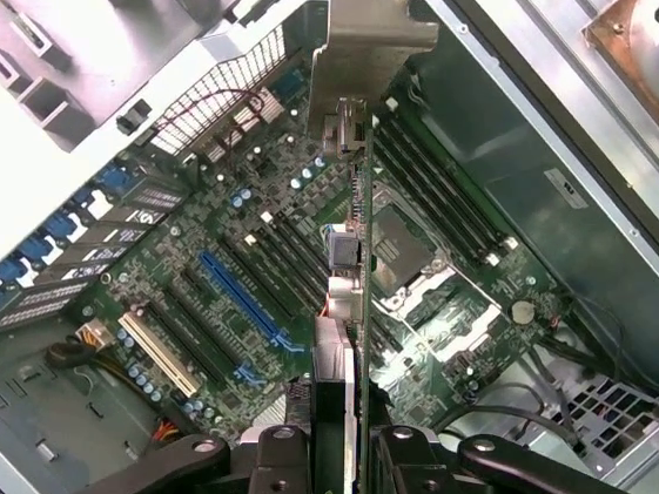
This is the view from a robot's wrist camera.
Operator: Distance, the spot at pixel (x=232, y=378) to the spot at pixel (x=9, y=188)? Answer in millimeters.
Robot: 253
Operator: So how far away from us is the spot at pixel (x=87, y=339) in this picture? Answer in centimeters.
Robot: 35.0
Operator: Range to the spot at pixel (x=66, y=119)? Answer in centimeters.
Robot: 36.2
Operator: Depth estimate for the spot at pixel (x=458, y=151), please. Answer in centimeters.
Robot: 38.0
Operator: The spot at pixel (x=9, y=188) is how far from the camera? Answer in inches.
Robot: 15.3
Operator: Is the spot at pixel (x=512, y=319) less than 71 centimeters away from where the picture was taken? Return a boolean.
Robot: true
